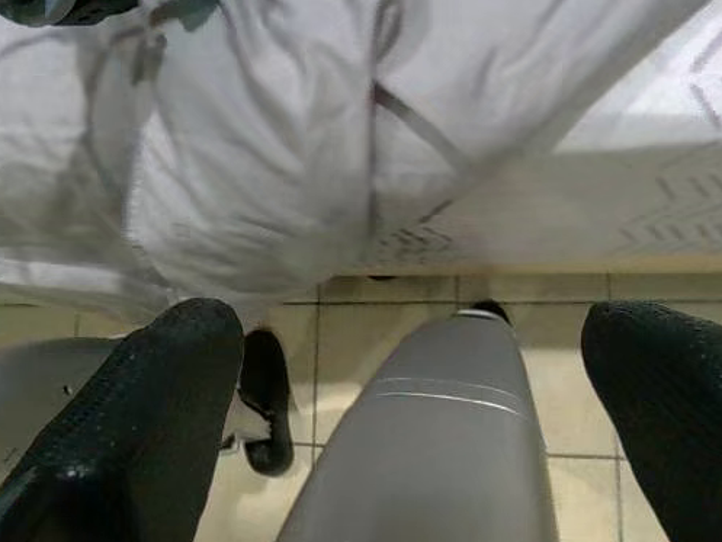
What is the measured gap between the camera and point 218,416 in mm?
95

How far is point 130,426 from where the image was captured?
6.5cm

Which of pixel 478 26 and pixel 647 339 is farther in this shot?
pixel 478 26

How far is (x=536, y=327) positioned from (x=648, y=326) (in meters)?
0.657

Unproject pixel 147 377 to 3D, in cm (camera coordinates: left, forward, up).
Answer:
(2.6, 7.2, -1.3)

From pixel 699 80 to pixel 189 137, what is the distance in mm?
266

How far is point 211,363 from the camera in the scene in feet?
0.293

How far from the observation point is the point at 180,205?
0.317 meters

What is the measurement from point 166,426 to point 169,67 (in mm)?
270

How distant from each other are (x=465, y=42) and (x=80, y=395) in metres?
0.254

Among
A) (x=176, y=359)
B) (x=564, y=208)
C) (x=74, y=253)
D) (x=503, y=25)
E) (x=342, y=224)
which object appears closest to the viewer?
(x=176, y=359)

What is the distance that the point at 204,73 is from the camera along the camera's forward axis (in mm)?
292

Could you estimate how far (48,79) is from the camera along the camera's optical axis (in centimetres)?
35.3

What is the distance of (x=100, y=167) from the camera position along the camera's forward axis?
1.162 ft

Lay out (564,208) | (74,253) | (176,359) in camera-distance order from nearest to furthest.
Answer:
(176,359) < (564,208) < (74,253)

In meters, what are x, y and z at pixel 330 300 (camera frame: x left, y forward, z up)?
(0.039, 0.764, -0.039)

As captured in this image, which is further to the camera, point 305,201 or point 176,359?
point 305,201

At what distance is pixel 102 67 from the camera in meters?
0.339

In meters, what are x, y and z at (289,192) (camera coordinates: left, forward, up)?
(0.037, 0.305, 0.040)

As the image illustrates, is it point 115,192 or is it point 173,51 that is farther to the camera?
point 115,192

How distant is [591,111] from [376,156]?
4.69 inches

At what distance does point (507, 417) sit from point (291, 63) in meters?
0.187

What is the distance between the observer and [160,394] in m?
0.071
